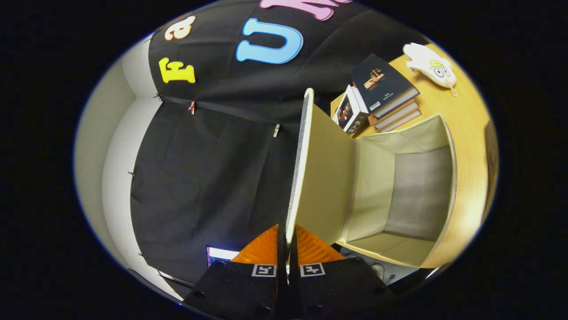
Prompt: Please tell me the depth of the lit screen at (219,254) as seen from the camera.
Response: About 65 cm.

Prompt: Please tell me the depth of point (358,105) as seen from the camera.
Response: About 39 cm.

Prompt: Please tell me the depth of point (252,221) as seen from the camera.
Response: About 91 cm.

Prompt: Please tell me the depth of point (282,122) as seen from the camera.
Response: About 108 cm.

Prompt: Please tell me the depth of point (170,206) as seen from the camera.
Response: About 73 cm.

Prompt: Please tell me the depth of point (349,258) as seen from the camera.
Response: About 6 cm.

